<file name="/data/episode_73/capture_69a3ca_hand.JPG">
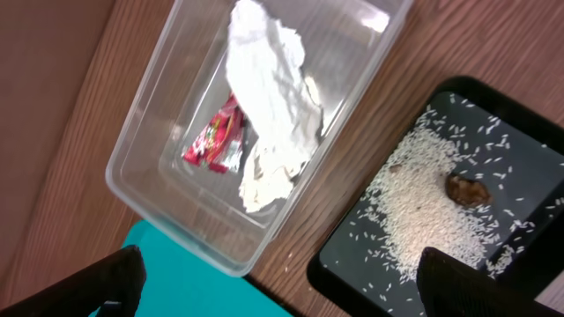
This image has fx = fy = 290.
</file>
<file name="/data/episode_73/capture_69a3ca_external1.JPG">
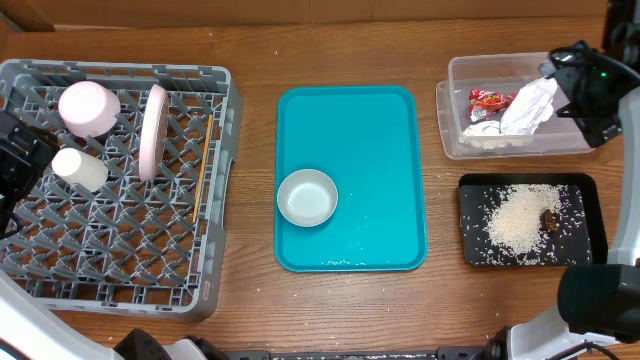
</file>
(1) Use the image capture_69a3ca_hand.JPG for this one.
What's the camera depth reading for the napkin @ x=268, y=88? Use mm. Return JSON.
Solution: {"estimate_mm": 288}
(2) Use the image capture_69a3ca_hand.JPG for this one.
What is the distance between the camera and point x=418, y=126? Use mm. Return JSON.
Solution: {"estimate_mm": 311}
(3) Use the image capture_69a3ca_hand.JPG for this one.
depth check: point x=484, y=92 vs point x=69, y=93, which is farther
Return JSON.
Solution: {"estimate": "point x=69, y=93"}
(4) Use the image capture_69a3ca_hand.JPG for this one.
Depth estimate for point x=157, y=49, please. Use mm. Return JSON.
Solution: {"estimate_mm": 268}
